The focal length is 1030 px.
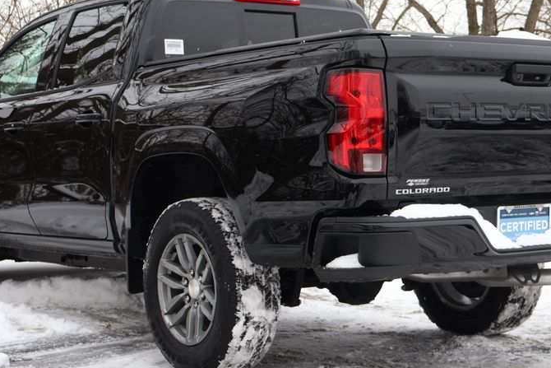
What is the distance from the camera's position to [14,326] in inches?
250

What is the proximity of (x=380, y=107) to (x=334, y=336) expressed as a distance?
7.49 ft

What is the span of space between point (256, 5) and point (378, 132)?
7.16 feet

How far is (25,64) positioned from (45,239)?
49.2 inches

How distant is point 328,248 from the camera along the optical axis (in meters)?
4.26

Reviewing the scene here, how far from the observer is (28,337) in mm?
6118

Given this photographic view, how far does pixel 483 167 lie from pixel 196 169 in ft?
5.16

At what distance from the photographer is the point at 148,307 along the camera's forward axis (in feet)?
17.4

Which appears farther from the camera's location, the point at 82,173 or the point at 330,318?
the point at 330,318

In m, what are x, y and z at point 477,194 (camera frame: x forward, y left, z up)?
(4.46, -0.87, -0.05)

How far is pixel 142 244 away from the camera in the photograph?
549 centimetres

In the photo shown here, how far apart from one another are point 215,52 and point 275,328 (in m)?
1.37

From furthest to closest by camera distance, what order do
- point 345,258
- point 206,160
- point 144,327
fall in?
1. point 144,327
2. point 206,160
3. point 345,258

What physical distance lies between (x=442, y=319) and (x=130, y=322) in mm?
1984

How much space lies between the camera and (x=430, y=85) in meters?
4.34

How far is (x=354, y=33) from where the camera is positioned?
4312 mm

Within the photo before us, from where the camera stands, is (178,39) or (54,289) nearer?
(178,39)

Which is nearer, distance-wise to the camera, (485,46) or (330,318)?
(485,46)

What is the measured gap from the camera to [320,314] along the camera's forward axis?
7.01 meters

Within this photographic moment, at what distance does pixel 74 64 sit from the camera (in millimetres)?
6148

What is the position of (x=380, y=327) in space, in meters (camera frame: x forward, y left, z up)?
(6.48, -0.66, -0.90)

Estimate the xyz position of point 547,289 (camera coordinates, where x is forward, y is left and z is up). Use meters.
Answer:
(7.94, -2.09, -0.81)

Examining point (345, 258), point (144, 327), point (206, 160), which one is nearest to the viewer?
point (345, 258)
